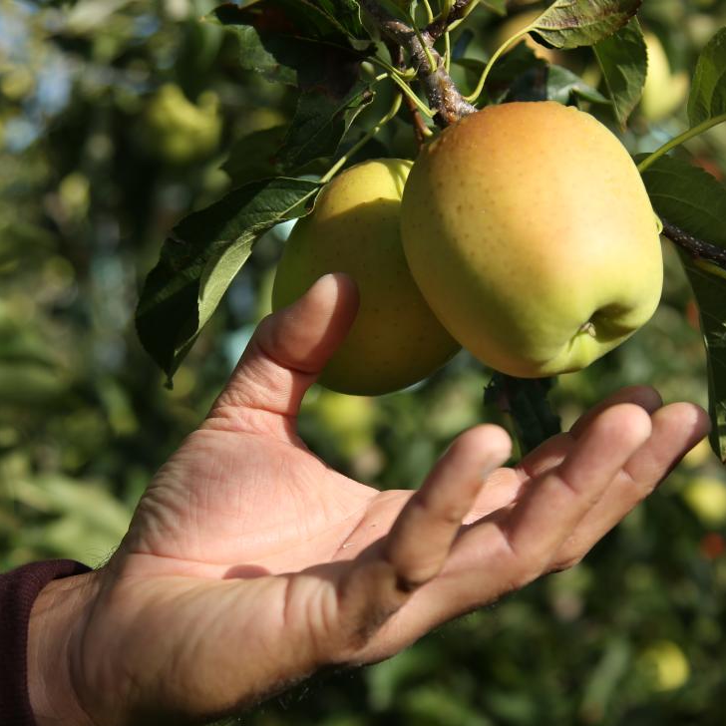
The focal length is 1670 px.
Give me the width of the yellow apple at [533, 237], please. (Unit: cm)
Somewhere near 7.4 cm.
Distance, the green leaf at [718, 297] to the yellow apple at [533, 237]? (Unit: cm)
Roughly 8.1 cm.
